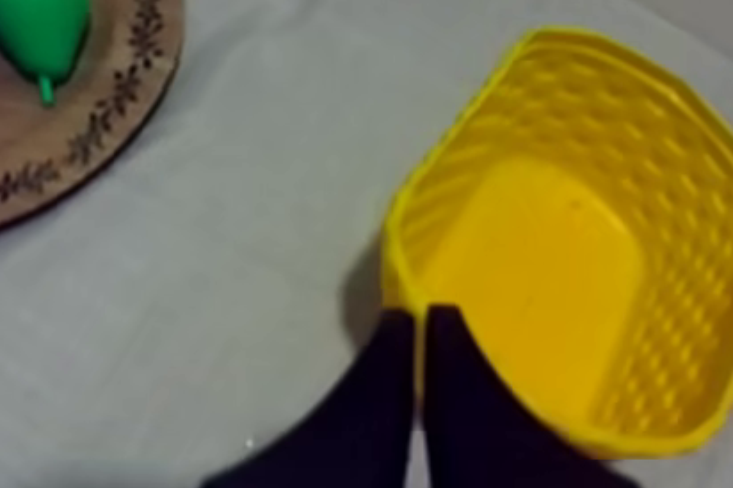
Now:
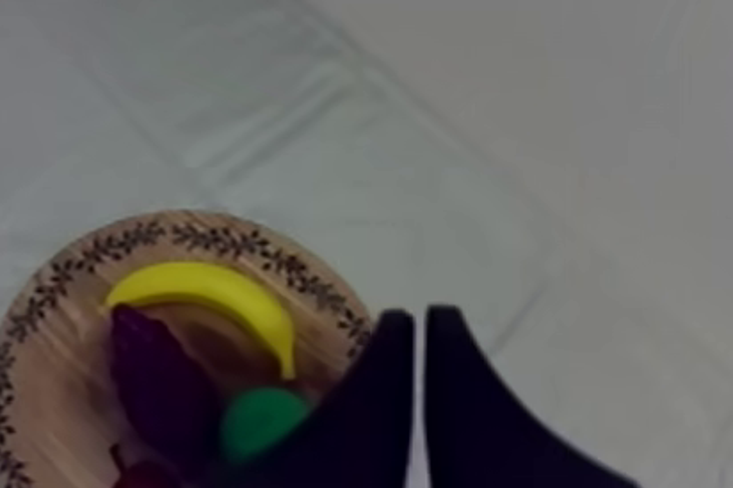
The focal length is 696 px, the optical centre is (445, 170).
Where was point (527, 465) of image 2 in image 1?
on the gripper
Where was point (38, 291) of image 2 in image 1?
out of view
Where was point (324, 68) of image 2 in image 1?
out of view
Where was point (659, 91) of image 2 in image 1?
out of view
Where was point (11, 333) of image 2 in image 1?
out of view
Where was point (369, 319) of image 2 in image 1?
out of view
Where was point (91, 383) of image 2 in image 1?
out of view
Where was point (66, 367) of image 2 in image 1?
out of view
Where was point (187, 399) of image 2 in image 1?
out of view
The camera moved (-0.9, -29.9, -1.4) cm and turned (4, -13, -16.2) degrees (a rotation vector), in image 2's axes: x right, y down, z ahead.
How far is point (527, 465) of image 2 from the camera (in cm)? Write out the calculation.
Same point in image 1: it moves with the camera, so can't triangulate
Depth ≈ 7.1 cm
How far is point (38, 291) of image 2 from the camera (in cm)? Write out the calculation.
Same point in image 1: out of view, so can't triangulate
Depth ≈ 43.9 cm
